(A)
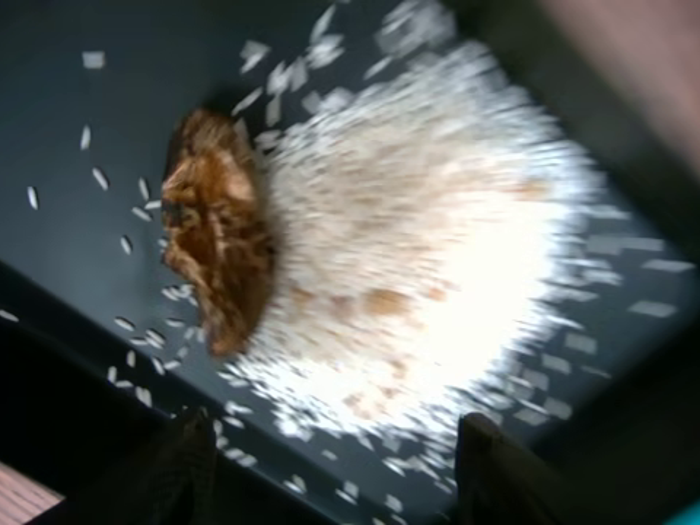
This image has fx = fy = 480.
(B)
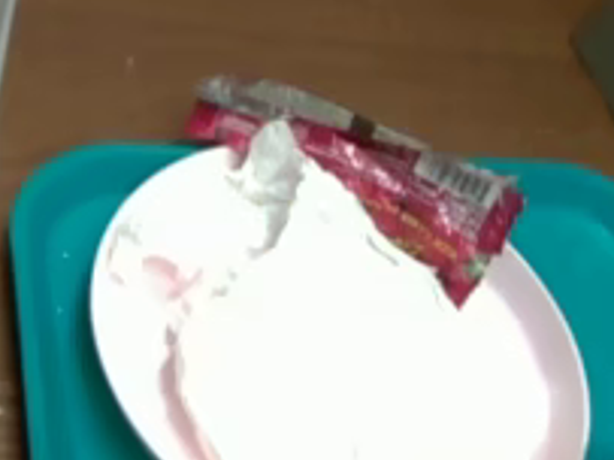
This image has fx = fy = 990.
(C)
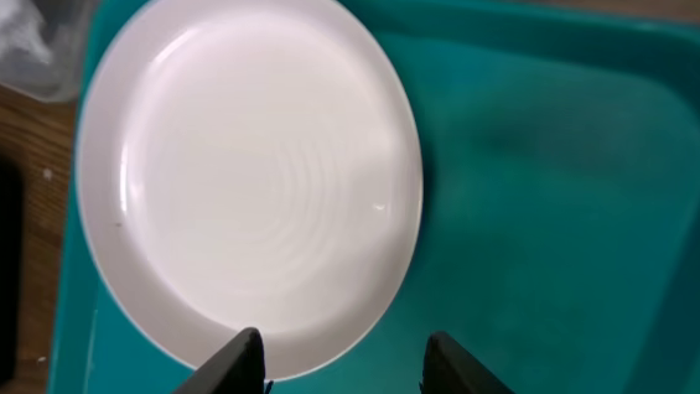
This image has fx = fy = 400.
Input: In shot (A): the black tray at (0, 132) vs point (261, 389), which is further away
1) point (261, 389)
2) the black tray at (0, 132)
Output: 1
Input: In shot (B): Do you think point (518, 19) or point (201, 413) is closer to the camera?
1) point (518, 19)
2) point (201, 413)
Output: 2
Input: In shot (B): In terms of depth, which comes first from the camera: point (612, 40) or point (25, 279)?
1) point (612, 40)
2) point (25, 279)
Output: 2
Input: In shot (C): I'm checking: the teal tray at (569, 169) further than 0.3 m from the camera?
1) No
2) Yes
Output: 1
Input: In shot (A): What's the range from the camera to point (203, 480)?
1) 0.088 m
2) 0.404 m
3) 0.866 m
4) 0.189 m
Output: 1
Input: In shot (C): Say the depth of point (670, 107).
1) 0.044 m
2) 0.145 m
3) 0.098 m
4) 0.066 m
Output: 2
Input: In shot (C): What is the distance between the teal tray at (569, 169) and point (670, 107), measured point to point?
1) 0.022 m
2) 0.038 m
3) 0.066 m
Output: 2
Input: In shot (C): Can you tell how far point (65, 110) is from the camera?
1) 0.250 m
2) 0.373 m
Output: 1
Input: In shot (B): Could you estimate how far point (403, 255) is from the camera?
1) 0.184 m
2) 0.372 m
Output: 2
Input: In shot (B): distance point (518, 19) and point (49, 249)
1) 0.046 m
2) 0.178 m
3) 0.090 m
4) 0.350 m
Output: 4
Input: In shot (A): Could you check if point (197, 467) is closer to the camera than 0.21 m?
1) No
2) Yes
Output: 2
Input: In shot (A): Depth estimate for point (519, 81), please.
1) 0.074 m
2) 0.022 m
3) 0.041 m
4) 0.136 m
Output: 4
